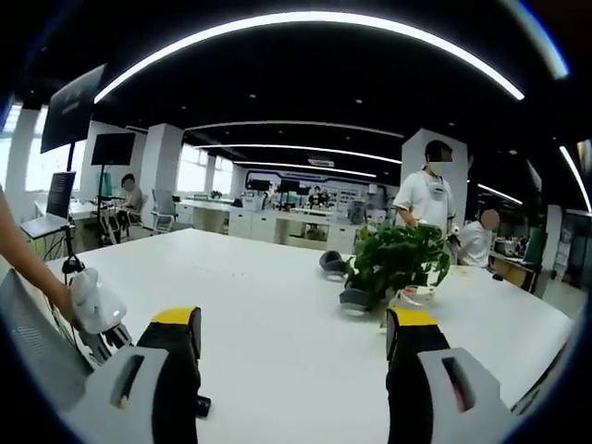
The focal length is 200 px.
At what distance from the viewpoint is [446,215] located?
4.041 feet

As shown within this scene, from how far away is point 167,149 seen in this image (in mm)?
3272

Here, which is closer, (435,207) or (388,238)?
(388,238)

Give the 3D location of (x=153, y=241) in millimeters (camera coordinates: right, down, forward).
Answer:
(-794, 105, 893)

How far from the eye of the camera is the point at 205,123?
3220 mm

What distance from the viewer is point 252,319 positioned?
1.474 feet

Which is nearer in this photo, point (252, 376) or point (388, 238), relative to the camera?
point (252, 376)

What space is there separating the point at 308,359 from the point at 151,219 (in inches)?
156.71

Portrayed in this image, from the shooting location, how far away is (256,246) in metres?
1.14

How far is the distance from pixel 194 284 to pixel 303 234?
10.596ft

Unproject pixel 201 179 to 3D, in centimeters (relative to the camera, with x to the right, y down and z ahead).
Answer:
(-241.5, -113.7, 461.5)

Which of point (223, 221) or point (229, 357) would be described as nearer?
point (229, 357)

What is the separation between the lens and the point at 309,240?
358.3cm

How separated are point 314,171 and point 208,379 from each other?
4.50m

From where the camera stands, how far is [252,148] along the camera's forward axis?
14.916 feet

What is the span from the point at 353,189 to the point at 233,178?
2898 millimetres

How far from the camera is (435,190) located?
1.22m

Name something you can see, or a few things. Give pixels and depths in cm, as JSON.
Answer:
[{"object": "potted green plant", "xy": [393, 264], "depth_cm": 50.4}, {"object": "white table", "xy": [268, 305], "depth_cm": 52.7}]
